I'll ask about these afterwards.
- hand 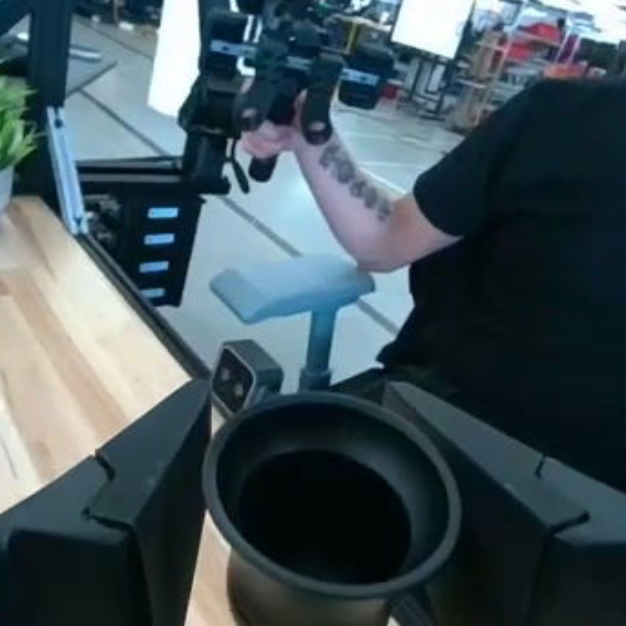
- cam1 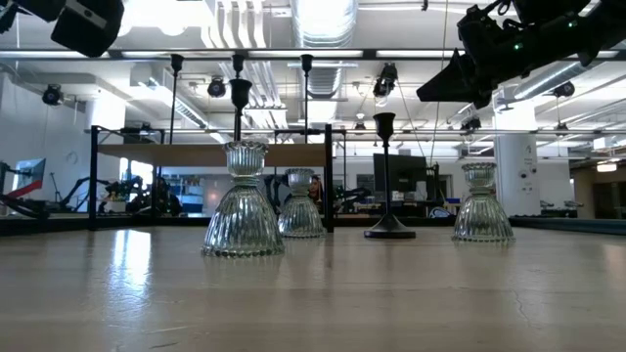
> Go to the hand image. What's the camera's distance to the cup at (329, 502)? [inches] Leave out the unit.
3.8
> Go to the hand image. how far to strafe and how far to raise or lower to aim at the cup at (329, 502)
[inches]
right 0.1 and down 0.4
